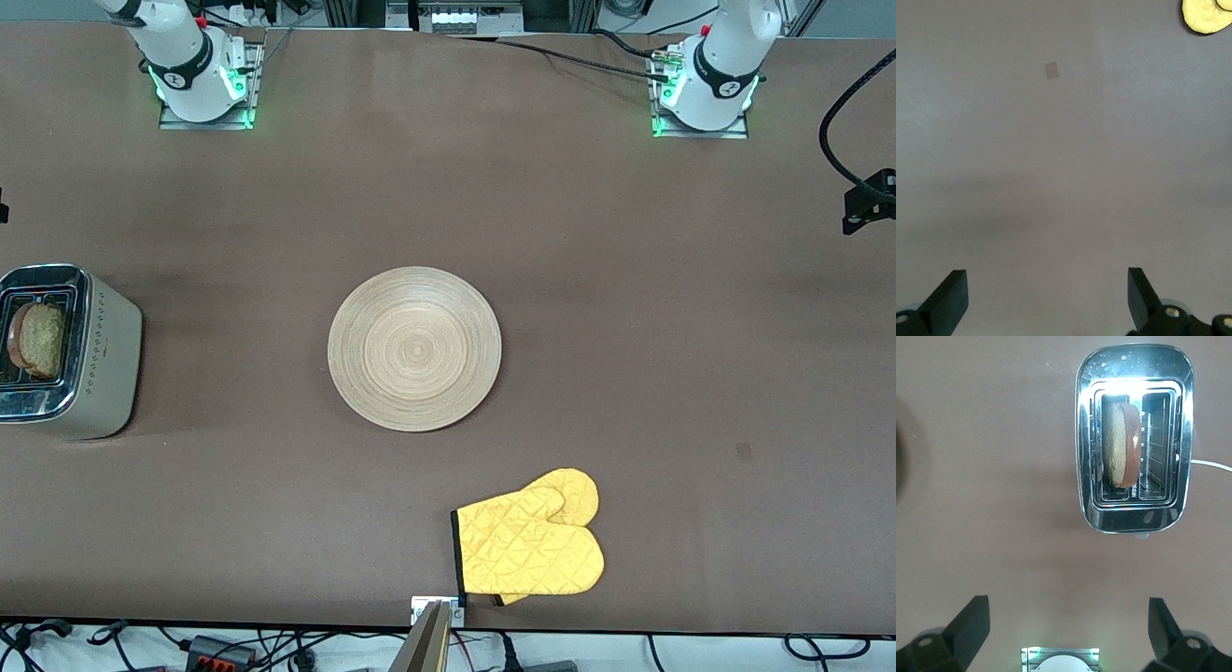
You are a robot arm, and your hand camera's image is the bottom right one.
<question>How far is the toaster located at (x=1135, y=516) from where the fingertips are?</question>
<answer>23.7 centimeters</answer>
